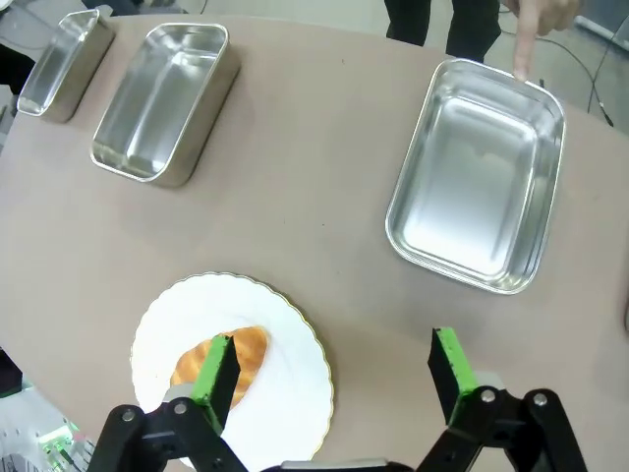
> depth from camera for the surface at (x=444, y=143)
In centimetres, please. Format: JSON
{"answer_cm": 31.1}
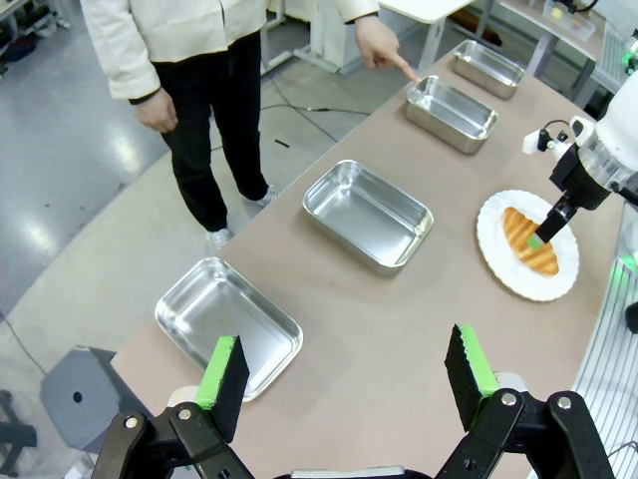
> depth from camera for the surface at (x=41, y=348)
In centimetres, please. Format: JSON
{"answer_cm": 131.9}
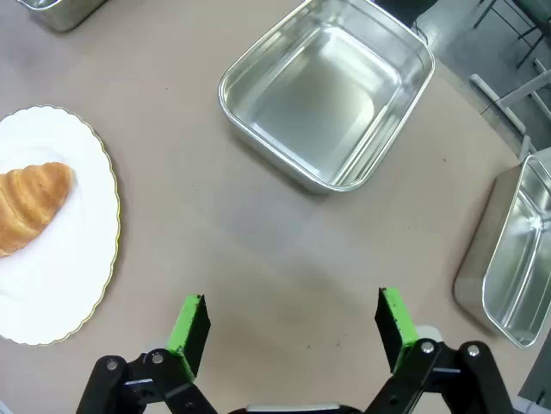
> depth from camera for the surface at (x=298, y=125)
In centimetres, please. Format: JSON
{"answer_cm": 26.6}
